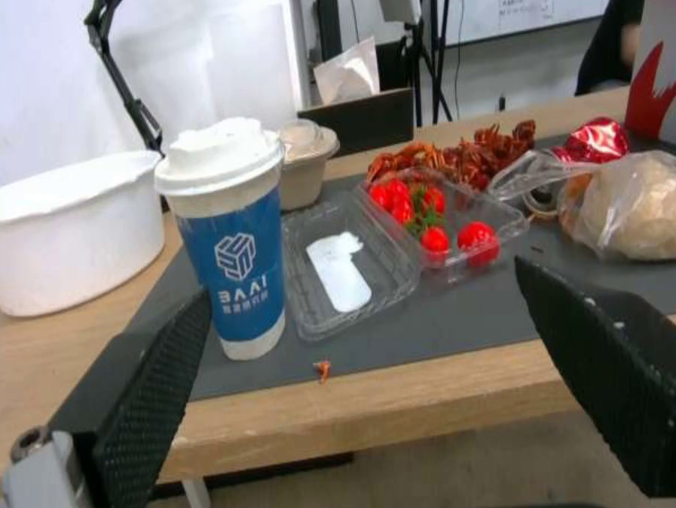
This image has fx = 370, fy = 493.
Determine whether point x=637, y=385 is positioned farther from the camera than point x=448, y=59. Write 1 for yes and 0 for no. Answer: 0
Determine whether point x=240, y=426 is positioned farther from the camera than point x=127, y=239. Write 1 for yes and 0 for no. Answer: 0
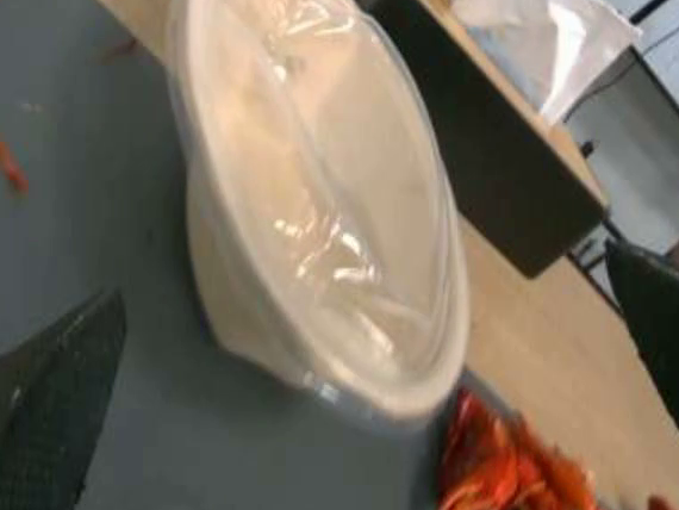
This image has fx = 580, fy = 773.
Determine whether point x=379, y=501 is positioned farther from the camera than point x=549, y=418. Write 1 for yes and 0 for no. Answer: 0
Determine whether point x=194, y=271 is positioned farther from the camera than point x=656, y=173. Write 1 for yes and 0 for no. Answer: 0
